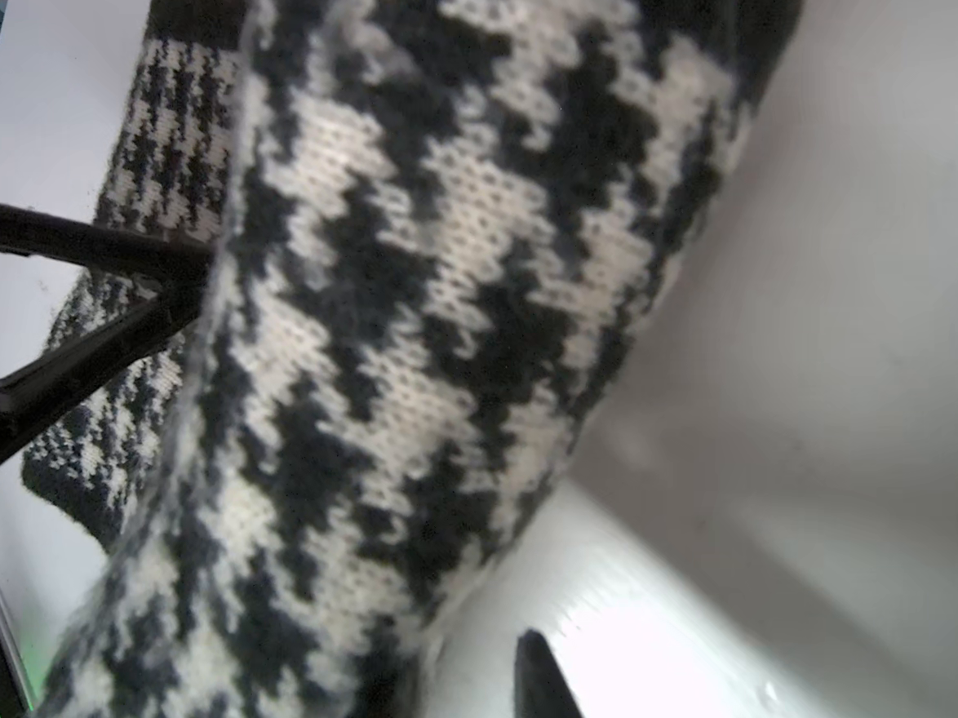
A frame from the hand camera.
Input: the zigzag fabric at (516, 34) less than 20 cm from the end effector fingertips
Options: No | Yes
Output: Yes
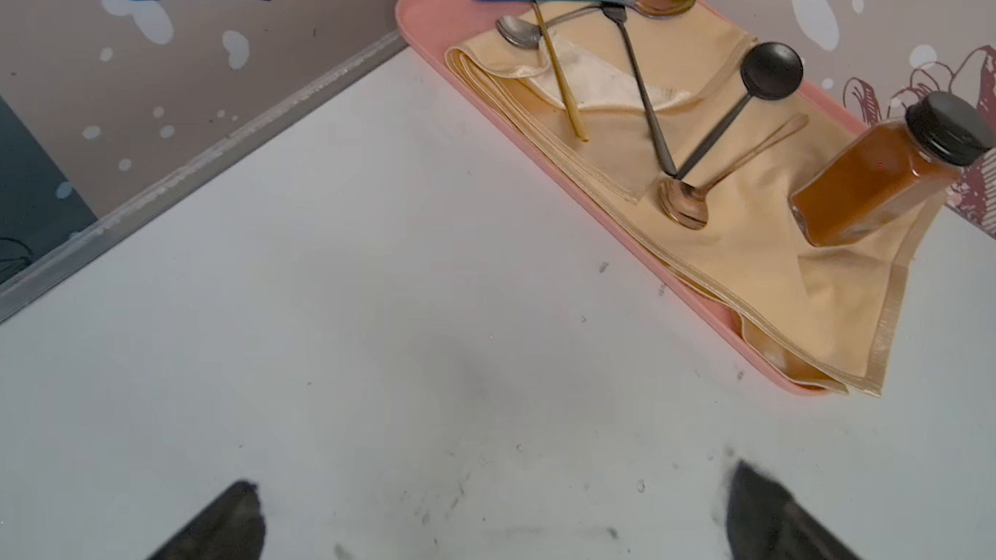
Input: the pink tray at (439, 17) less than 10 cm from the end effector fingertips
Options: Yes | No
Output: No
